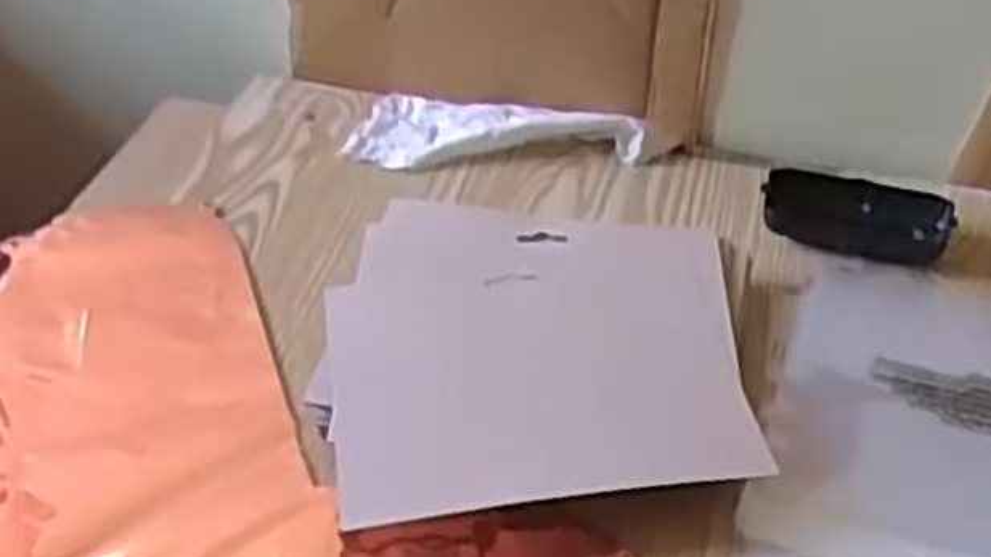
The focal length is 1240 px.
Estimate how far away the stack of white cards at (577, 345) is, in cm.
62.9
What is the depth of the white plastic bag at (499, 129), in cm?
79.3
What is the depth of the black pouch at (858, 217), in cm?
72.7
